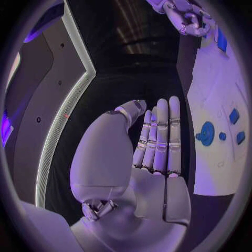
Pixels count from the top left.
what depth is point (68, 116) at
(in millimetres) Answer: About 1111 mm from the camera.
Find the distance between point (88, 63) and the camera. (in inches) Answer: Maybe 54.0 in.
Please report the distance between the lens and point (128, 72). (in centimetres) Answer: About 113.4 cm from the camera.
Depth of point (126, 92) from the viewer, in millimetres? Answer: 961 mm.
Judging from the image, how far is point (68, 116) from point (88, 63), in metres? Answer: About 1.151 m, straight-line.
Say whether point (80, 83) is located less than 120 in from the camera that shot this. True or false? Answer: True
